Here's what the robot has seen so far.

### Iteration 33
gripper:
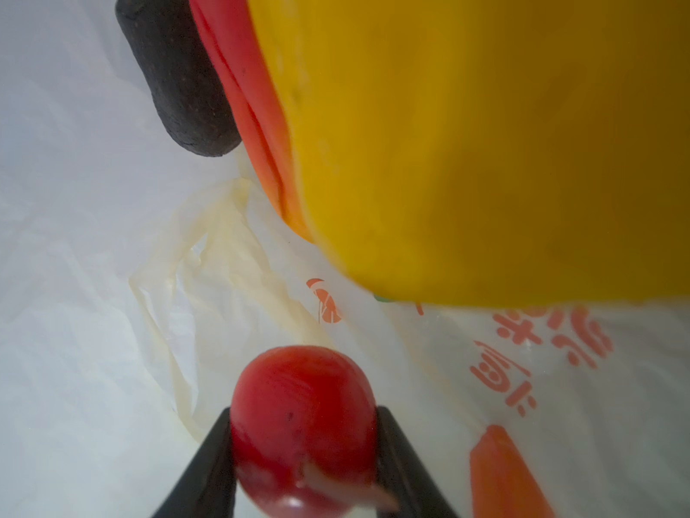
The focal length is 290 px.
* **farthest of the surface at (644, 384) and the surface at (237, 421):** surface at (644, 384)
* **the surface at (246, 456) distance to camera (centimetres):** 7.0
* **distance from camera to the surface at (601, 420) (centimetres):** 11.6

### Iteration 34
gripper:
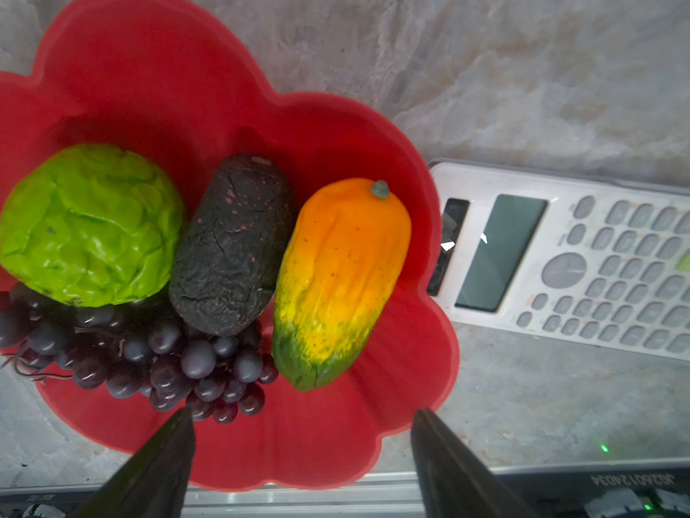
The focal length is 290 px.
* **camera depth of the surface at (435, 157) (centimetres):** 14.9
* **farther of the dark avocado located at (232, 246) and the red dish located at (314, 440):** red dish
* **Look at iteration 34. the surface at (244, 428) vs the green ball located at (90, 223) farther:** surface at (244, 428)

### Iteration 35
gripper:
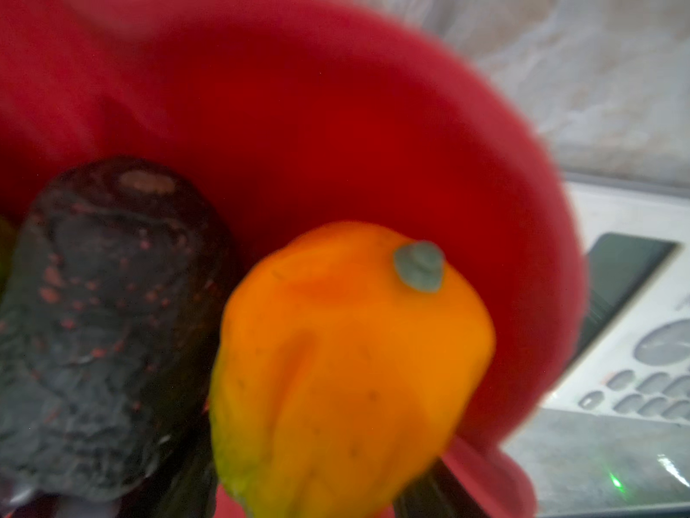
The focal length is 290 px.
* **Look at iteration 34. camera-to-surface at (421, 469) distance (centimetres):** 9.4
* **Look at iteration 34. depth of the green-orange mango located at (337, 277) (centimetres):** 10.7
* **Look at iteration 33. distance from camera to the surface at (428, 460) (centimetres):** 15.2
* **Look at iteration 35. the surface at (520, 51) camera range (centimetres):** 7.4
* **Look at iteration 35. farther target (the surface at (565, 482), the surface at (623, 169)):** surface at (565, 482)
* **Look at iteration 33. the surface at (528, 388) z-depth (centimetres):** 13.2
